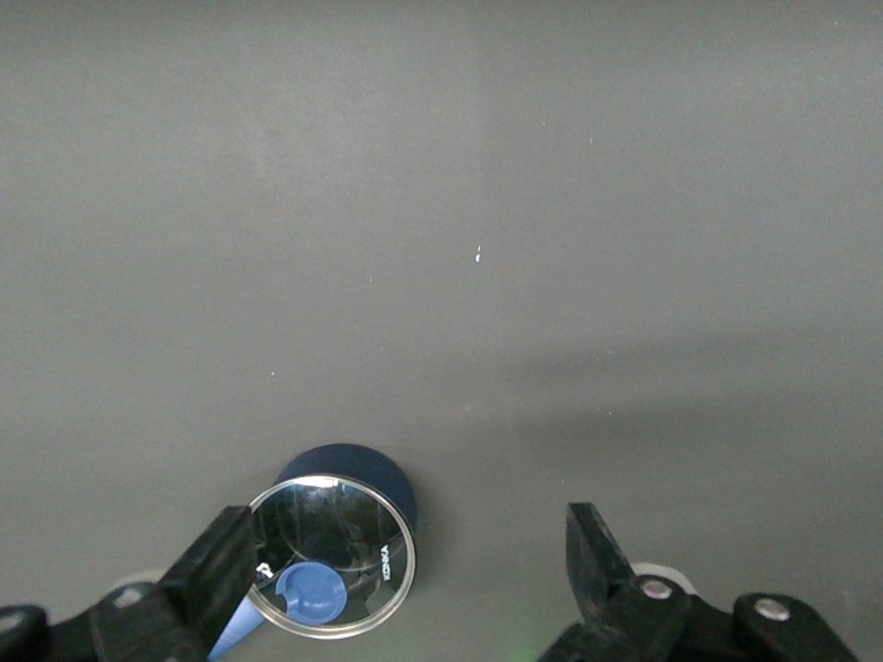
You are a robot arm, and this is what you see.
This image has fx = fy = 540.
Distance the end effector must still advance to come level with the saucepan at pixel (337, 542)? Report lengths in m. 0.308
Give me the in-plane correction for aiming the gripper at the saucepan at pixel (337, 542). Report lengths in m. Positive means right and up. (-0.089, -0.153)
